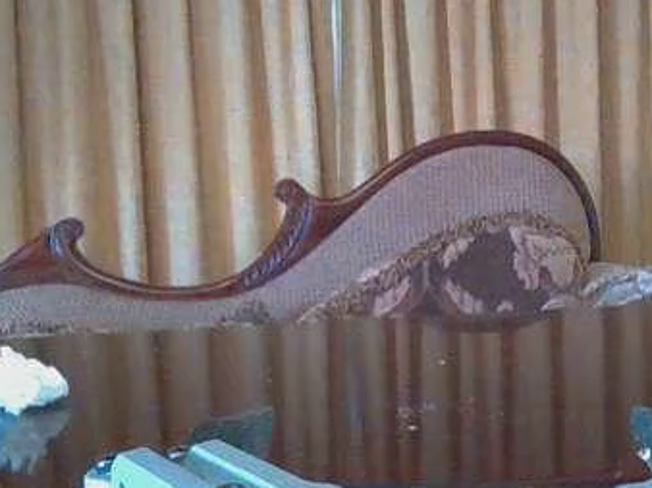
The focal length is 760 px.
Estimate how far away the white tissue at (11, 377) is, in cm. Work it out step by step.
Real span ~ 4.3 cm
Endpoints: (10, 347), (13, 413)
Apparent span = sqrt((13 - 10)**2 + (413 - 347)**2) = 66 px
Depth = focal length * real span / apparent span = 760 * 4.3 / 66 = 49.5 cm
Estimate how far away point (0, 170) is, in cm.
235.5
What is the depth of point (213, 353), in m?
0.65
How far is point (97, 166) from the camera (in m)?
2.38
